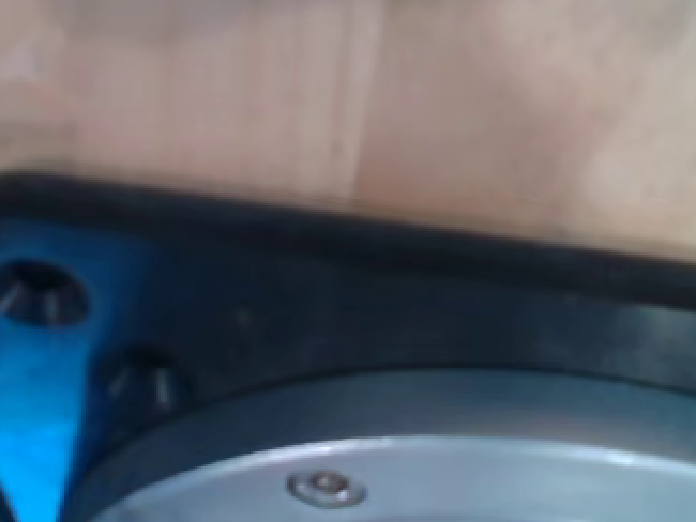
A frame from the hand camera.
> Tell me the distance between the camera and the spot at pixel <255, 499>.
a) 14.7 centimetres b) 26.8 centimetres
a) 14.7 centimetres
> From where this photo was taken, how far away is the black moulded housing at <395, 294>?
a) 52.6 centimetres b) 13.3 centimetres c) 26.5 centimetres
b) 13.3 centimetres
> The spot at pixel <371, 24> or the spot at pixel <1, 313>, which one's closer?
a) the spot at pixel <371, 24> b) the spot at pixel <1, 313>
a) the spot at pixel <371, 24>
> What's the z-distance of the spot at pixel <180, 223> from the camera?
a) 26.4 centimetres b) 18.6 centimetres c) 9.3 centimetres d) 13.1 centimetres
d) 13.1 centimetres
